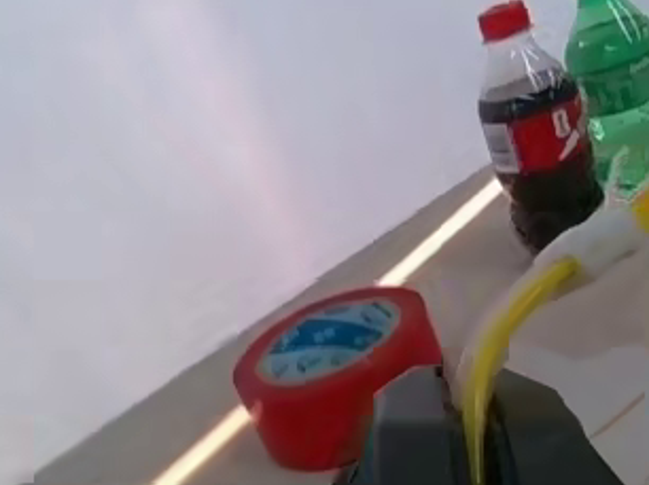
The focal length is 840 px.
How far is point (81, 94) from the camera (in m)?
0.71
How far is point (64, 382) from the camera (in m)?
0.74
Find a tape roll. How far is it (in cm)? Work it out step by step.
Pixel: (310, 378)
Edges: (255, 421), (433, 332)
Size in the image = √((433 - 255)² + (421 - 332)²) = 199 px
Physical size ≈ 10.0 cm
Distance = focal length × physical size / size in the image = 840 × 10.0 / 199 = 42.2 cm
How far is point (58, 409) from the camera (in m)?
0.74
